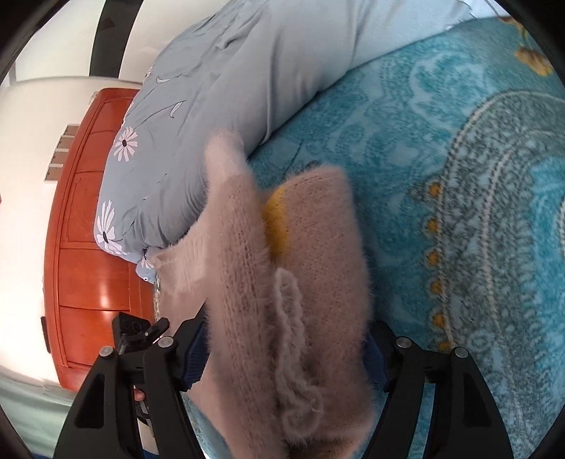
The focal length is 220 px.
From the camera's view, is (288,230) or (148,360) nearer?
(148,360)

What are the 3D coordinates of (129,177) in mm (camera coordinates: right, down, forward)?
(-502, -208, 555)

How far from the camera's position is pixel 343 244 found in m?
0.091

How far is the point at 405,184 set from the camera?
89 mm

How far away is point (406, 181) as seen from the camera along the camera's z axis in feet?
0.292

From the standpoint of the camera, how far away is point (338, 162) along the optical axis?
0.402 feet

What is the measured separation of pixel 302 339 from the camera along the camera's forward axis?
3.17 inches

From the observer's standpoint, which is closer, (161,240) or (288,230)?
(288,230)

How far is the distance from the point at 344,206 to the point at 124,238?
0.701m

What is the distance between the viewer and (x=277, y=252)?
92 mm

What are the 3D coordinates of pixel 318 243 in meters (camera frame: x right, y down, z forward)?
(0.015, 0.001, 0.090)

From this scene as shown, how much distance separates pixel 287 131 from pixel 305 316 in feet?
0.472

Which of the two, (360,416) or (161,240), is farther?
(161,240)

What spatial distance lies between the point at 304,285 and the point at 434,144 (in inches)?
3.53

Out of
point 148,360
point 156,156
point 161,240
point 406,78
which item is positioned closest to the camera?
point 148,360

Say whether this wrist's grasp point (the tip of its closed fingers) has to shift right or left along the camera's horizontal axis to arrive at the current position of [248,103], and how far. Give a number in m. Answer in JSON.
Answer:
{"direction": "left", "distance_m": 0.031}

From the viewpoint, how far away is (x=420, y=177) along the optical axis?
0.083m

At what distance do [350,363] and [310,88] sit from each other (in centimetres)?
16.9

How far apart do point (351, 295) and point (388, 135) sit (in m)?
0.084

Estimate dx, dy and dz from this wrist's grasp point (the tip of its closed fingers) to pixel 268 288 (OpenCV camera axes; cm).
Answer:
(-0.6, -1.8, -4.8)

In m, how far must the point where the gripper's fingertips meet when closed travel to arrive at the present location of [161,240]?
0.397

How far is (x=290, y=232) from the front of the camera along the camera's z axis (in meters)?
0.092

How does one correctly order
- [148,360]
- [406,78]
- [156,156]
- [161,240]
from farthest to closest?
[156,156]
[161,240]
[406,78]
[148,360]

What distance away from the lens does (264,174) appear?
0.601 ft

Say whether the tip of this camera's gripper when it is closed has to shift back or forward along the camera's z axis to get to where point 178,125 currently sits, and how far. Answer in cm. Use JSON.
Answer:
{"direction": "forward", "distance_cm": 41.2}

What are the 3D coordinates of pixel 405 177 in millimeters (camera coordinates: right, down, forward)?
(59, -31, 89)

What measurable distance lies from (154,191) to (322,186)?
430 mm
